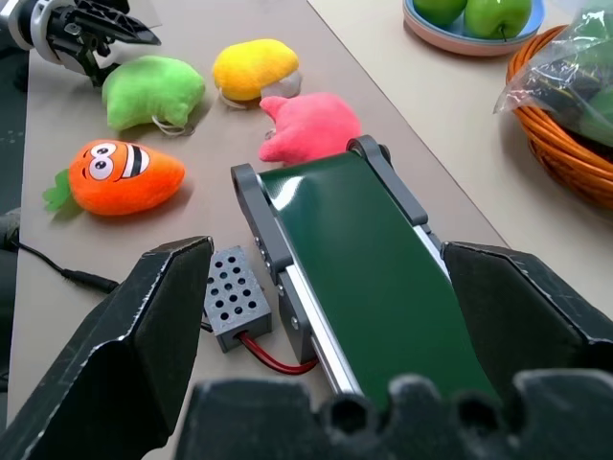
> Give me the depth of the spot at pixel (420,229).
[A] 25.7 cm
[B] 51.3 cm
[A] 25.7 cm
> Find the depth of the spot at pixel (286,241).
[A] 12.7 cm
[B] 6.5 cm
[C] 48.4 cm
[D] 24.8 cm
[D] 24.8 cm
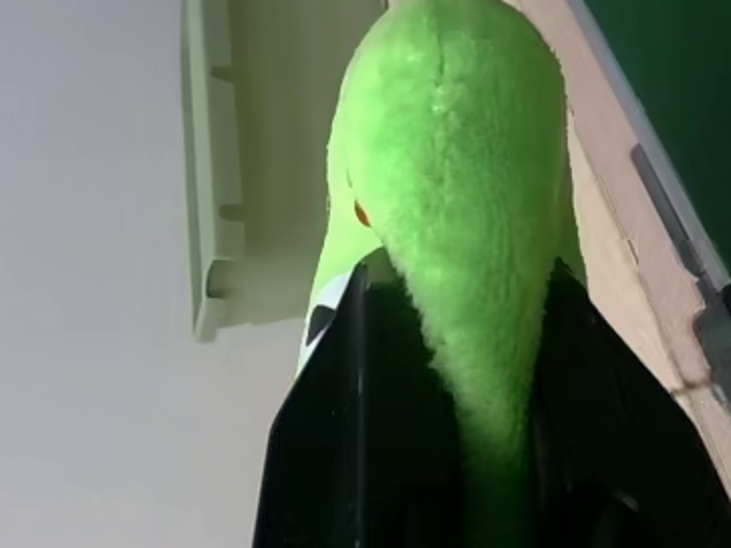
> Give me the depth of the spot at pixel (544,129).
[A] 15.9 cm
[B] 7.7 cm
[B] 7.7 cm
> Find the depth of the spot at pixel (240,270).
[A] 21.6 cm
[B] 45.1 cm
[B] 45.1 cm
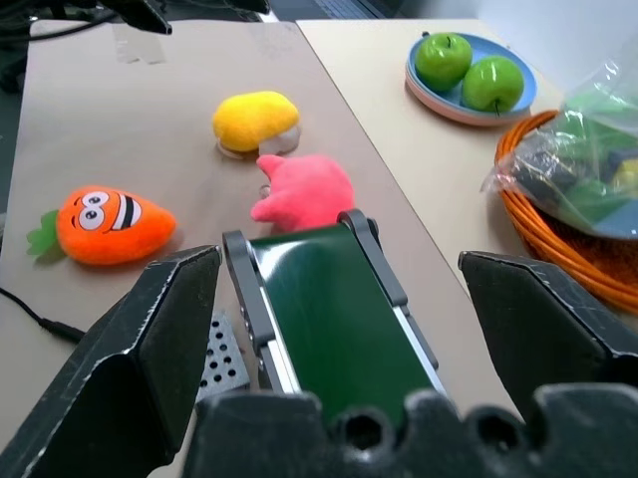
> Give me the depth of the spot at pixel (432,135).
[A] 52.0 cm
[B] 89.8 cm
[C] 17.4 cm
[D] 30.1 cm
[A] 52.0 cm
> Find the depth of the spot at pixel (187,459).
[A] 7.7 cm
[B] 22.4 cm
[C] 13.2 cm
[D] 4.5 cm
[D] 4.5 cm
